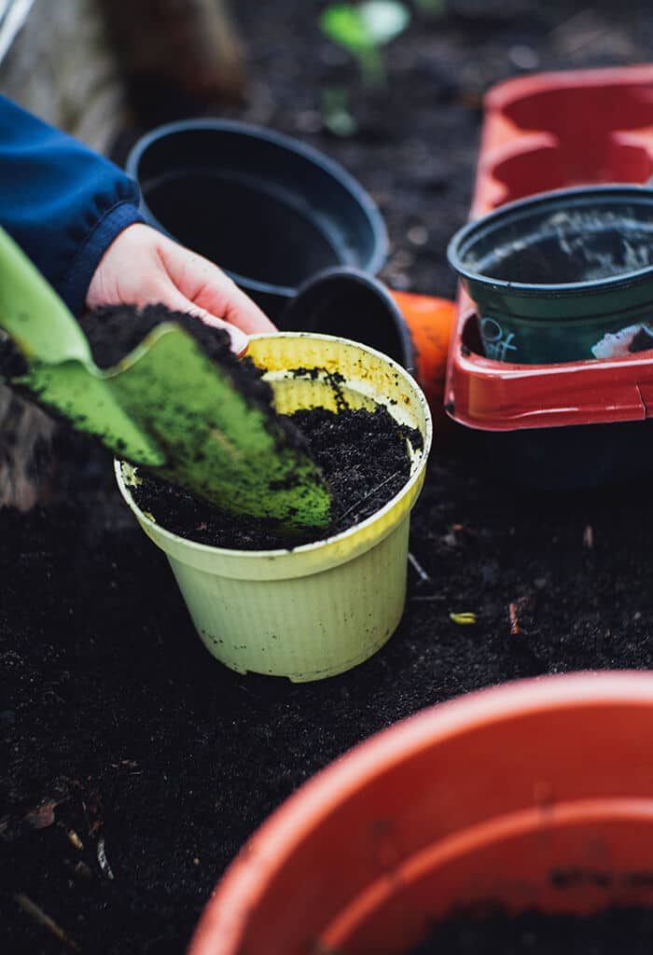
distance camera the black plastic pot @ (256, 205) 68.0 cm
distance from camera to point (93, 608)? 52.3 cm
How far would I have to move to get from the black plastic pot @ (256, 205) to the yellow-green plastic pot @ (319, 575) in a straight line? 29.6 cm
